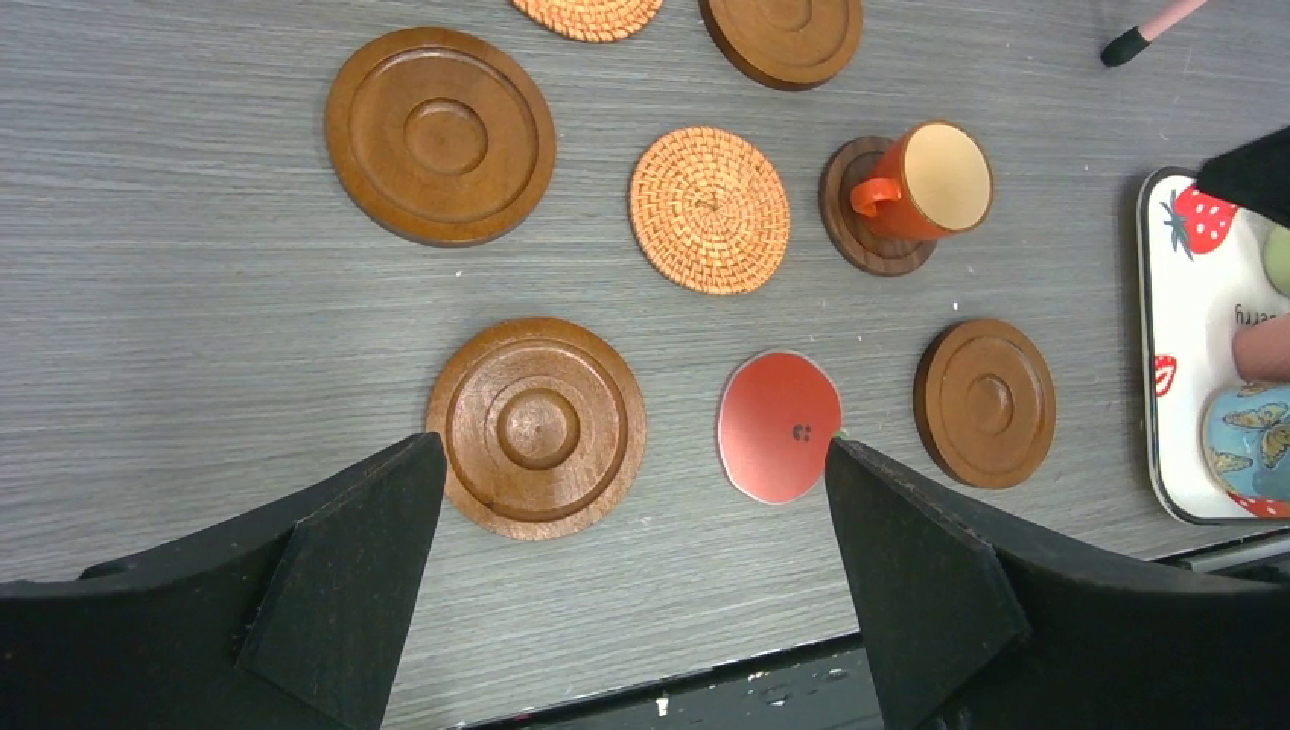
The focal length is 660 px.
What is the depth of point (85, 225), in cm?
27.8
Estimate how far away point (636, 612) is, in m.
0.341
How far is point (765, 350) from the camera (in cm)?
38.0
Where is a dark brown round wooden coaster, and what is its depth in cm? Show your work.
Pixel: (441, 128)
Endpoints: (327, 136), (554, 136)
Size in the image = 554 − 327 = 227 px
Real size ≈ 10.8 cm
Depth = focal length × real size ÷ size in the image = 660 × 10.8 ÷ 227 = 31.4 cm
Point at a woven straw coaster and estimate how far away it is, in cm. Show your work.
Pixel: (709, 201)
Endpoints: (709, 128), (709, 292)
Size in the image = 292 − 128 = 164 px
Real size ≈ 9.6 cm
Depth = focal length × real size ÷ size in the image = 660 × 9.6 ÷ 164 = 38.6 cm
